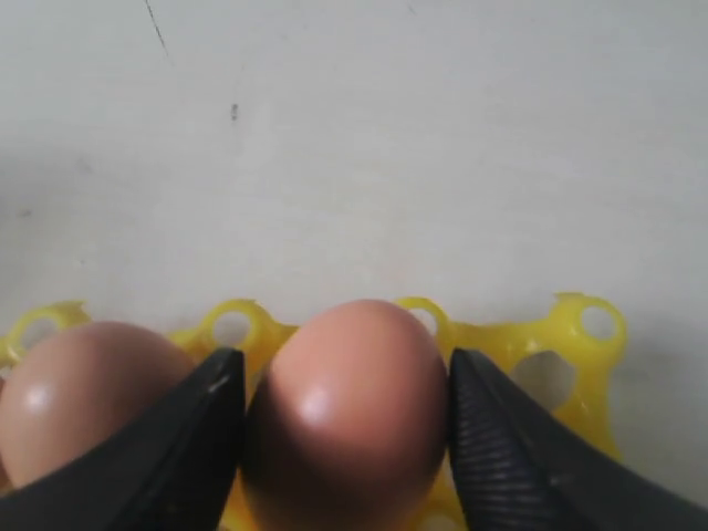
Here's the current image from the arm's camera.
- which farther the brown egg at (x=349, y=410) or the tray at (x=575, y=333): the tray
- which farther the spot at pixel (x=706, y=459) or the spot at pixel (x=542, y=201): the spot at pixel (x=542, y=201)
- which farther the spot at pixel (x=37, y=55) or the spot at pixel (x=299, y=356): the spot at pixel (x=37, y=55)
- the spot at pixel (x=603, y=143) depth value: 21.4cm
- the spot at pixel (x=221, y=247) observed depth: 19.4cm
- viewer distance to the spot at pixel (x=436, y=145): 21.2cm
